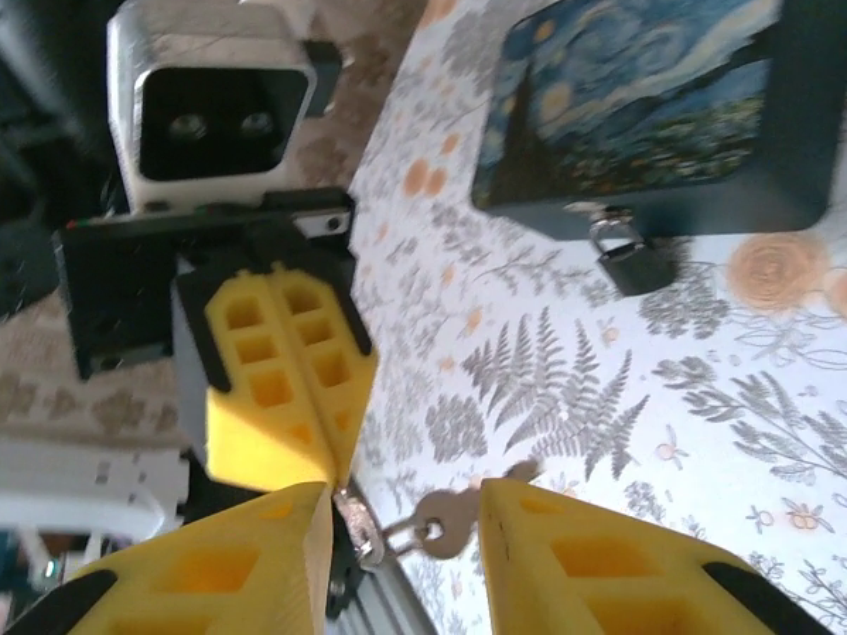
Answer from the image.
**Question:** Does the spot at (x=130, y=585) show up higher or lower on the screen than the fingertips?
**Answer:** lower

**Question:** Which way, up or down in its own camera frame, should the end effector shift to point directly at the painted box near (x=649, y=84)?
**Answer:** up

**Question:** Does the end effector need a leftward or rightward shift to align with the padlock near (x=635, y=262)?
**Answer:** right

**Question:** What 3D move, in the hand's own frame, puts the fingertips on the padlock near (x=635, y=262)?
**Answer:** right by 128 millimeters, then down by 38 millimeters, then forward by 206 millimeters

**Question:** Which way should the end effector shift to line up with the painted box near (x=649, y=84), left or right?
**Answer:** right

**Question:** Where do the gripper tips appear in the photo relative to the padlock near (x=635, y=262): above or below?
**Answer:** below

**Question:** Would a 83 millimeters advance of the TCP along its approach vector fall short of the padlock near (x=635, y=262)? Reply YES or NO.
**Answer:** YES

